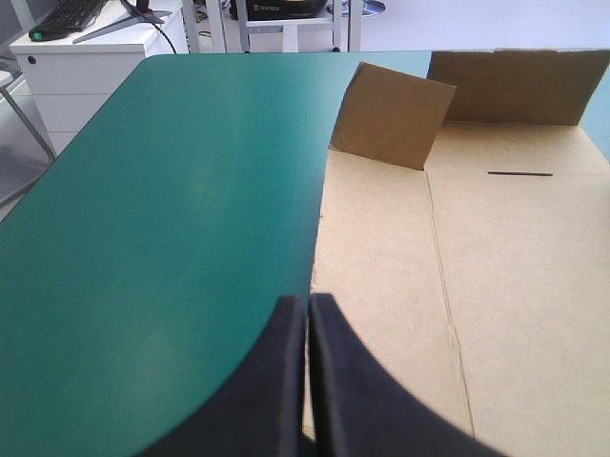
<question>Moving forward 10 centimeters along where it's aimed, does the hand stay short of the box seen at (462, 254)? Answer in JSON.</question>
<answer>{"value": true}</answer>
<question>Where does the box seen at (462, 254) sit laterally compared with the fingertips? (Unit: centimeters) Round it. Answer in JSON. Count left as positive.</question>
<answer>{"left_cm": -13}</answer>
